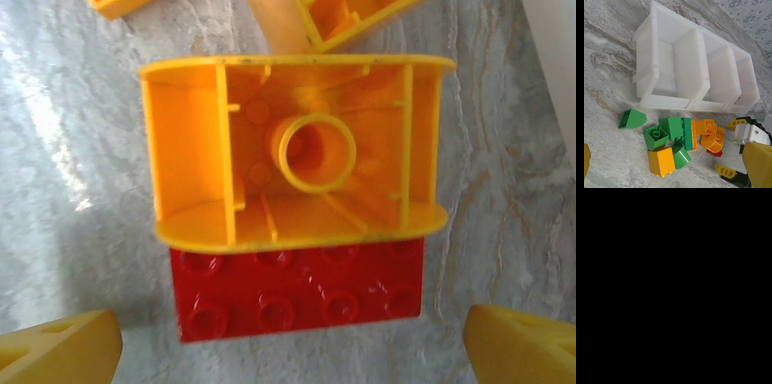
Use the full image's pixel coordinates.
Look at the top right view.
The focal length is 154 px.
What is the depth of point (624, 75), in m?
0.285
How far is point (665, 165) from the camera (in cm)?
25.6
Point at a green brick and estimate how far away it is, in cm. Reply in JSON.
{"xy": [632, 118], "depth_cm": 24.0}
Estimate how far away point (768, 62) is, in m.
0.816
